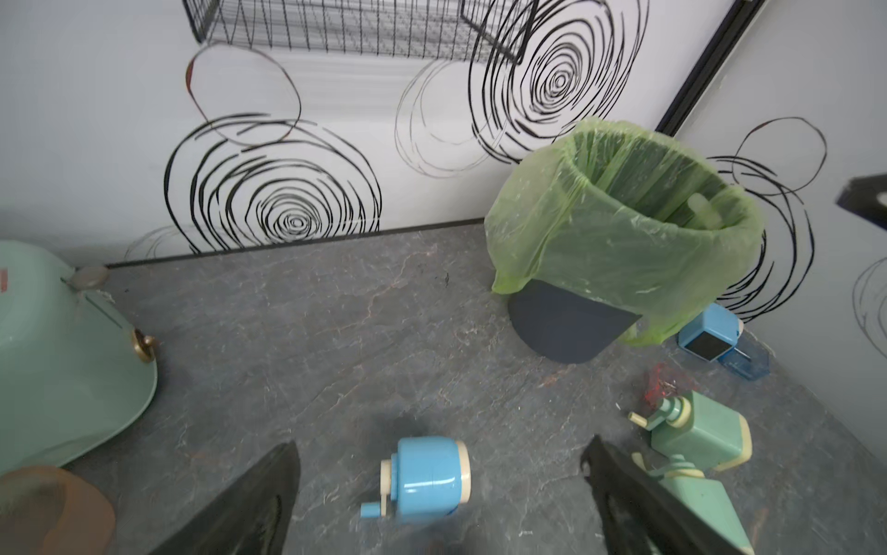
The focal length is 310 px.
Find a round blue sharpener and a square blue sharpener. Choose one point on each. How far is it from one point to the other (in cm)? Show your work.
Round blue sharpener: at (424, 475), depth ≈ 26.9 cm
Square blue sharpener: at (707, 336), depth ≈ 47.0 cm
Gap across the image ≈ 42.7 cm
Depth gap = 47.0 − 26.9 = 20.1 cm
Straight-line distance = √(gap across the image² + depth gap²) = √(42.7² + 20.1²) = 47.2 cm
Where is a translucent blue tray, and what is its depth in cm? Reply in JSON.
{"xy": [746, 361], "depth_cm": 48.0}
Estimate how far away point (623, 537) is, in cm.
7.9
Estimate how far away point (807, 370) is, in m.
0.531
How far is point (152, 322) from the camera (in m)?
0.405
